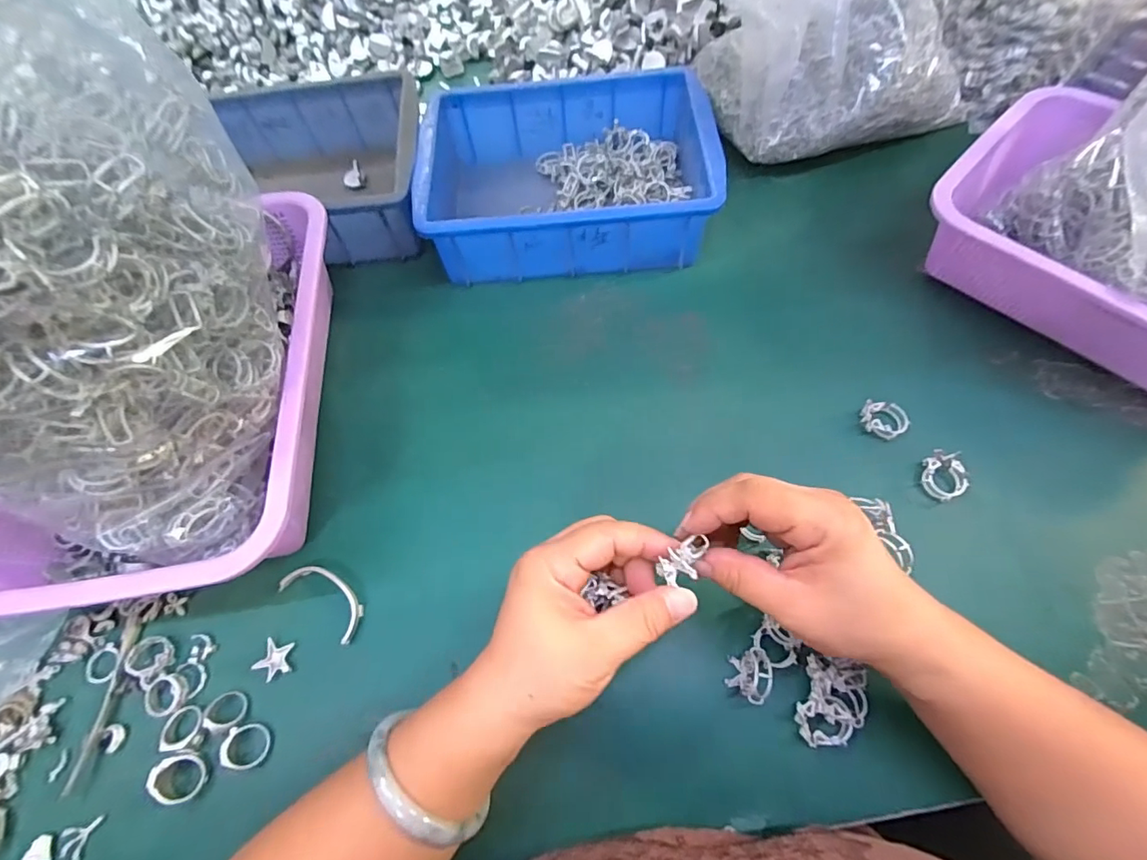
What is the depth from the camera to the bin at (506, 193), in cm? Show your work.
Edge pixels: (412, 188), (726, 164)
True size across the line of sight: about 27.7 cm
Size in pixels = sqrt((726 - 412)^2 + (188 - 164)^2) = 315 px
Focal length: about 500 px
Depth = focal length * true size / size in pixels = 500 * 27.7 / 315 = 44.0 cm
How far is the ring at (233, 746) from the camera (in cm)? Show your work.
Edge pixels: (219, 746), (271, 746)
True size across the line of sight: about 3.0 cm
Size in pixels = 271 - 219 = 52 px
Depth = focal length * true size / size in pixels = 500 * 3.0 / 52 = 28.8 cm
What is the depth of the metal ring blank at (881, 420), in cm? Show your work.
Edge pixels: (858, 420), (910, 420)
True size across the line of sight: about 3.8 cm
Size in pixels = 910 - 858 = 52 px
Depth = focal length * true size / size in pixels = 500 * 3.8 / 52 = 36.5 cm
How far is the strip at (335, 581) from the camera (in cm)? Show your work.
Edge pixels: (287, 574), (356, 633)
True size across the line of sight: about 6.0 cm
Size in pixels = sqrt((356 - 287)^2 + (633 - 574)^2) = 91 px
Depth = focal length * true size / size in pixels = 500 * 6.0 / 91 = 33.0 cm
